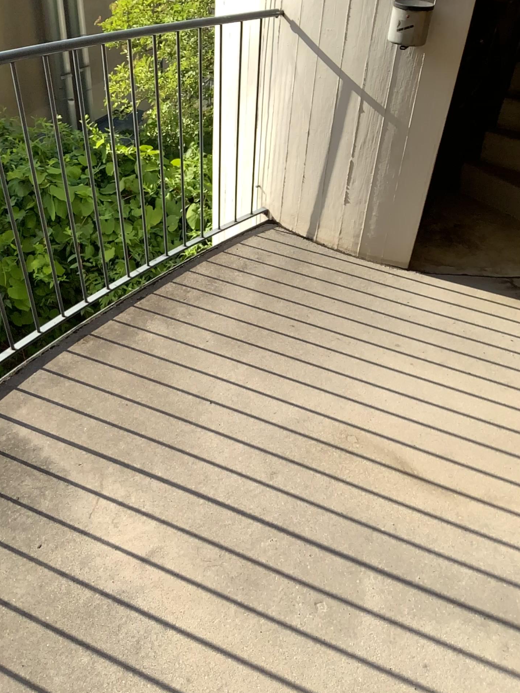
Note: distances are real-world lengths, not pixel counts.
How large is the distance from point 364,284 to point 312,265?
0.28 meters

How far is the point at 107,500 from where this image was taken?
173 cm

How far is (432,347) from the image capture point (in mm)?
2445

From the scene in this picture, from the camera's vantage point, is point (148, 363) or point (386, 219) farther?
point (386, 219)

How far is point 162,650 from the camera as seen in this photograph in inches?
54.9

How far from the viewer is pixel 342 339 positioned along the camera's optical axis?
2.44 metres

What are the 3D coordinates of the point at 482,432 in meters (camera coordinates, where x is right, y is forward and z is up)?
(0.79, 2.07, -0.30)

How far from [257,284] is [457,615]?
165 cm

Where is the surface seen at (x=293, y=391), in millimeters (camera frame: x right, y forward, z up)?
(125, 2170, -166)

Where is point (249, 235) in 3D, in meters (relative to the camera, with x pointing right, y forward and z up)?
(-0.05, 3.11, 0.59)

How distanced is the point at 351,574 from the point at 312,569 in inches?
4.1

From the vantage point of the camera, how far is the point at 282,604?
1507mm

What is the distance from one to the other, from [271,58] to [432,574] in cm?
239

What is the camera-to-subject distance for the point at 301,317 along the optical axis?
2.55 m

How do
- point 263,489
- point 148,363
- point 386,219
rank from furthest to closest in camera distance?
point 386,219 > point 148,363 > point 263,489

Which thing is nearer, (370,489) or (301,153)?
(370,489)

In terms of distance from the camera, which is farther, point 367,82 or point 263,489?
point 367,82

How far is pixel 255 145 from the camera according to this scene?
3.18 meters

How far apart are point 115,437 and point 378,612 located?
0.96 metres

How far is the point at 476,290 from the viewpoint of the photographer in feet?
9.30

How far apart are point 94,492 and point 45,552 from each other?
8.8 inches

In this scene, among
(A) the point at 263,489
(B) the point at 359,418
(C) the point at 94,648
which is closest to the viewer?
(C) the point at 94,648

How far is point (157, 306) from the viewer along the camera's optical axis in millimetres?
2548
